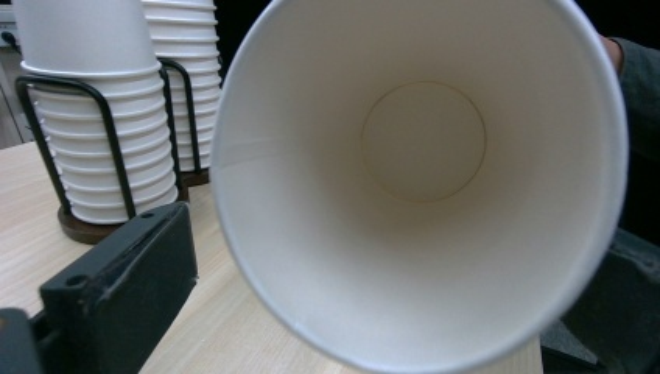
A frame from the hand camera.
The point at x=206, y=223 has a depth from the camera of 11.9 inches.
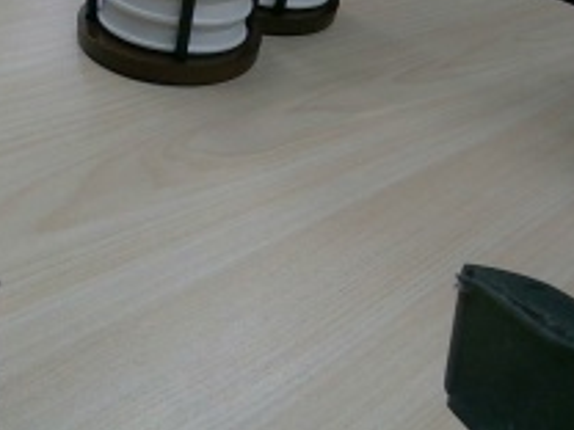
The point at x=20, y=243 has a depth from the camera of 8.0 inches.
